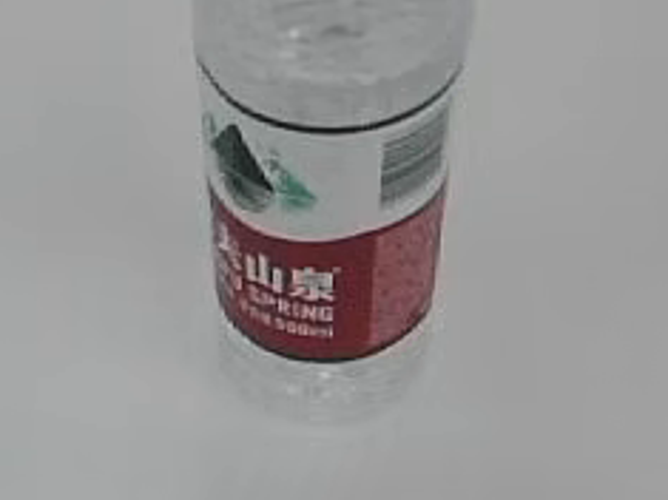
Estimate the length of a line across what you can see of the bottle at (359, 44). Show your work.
True span ≈ 6.1 cm
Opposite edges: (194, 44), (467, 44)
Span in the image = 467 - 194 = 273 px
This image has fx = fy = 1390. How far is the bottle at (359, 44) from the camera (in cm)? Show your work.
Depth = focal length * true span / span in the image = 1390 * 6.1 / 273 = 31.1 cm
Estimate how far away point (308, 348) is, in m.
0.374
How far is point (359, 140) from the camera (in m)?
0.310
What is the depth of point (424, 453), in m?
0.400
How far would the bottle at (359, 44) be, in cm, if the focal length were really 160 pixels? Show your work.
Depth = focal length * true span / span in the image = 160 * 6.1 / 273 = 3.6 cm
